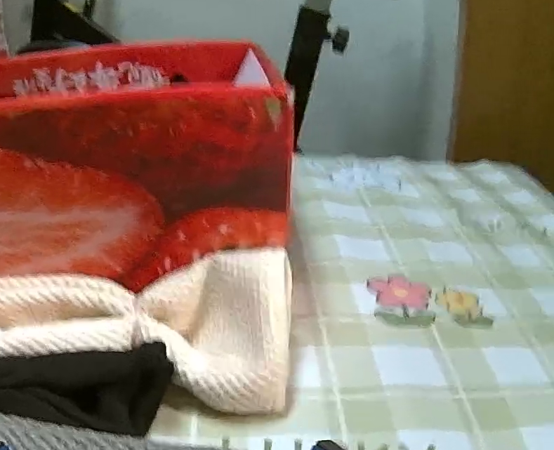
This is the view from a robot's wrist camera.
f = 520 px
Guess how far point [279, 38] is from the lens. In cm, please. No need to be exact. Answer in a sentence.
Relative to the camera, point [279, 38] sits at a depth of 128 cm.

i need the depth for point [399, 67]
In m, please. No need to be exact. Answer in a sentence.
The distance between the lens and point [399, 67] is 1.27 m.

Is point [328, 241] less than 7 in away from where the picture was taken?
no

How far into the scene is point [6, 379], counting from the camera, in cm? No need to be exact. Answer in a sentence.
The distance between the lens and point [6, 379] is 19 cm.

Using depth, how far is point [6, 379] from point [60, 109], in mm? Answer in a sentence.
The 3D distance between point [6, 379] and point [60, 109] comes to 121 mm.

